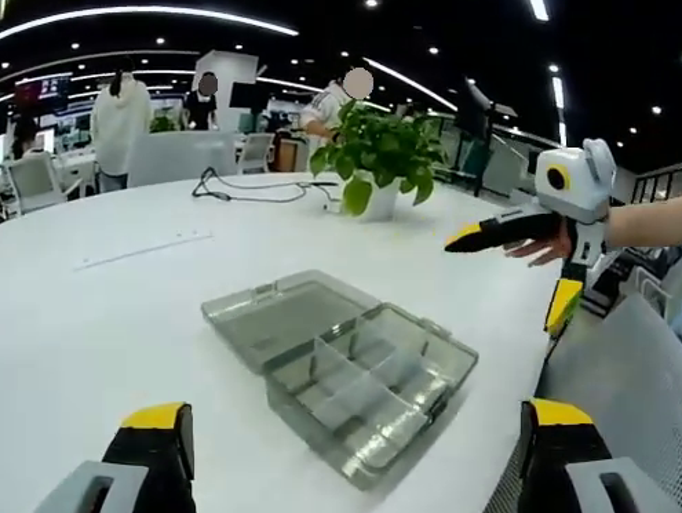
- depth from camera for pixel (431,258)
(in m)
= 0.578
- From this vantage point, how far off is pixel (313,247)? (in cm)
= 53.7
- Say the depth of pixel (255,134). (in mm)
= 2631
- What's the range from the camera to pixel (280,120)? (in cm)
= 488.9
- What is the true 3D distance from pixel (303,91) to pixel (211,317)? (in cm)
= 598.1
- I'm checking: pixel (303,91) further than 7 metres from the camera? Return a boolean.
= false
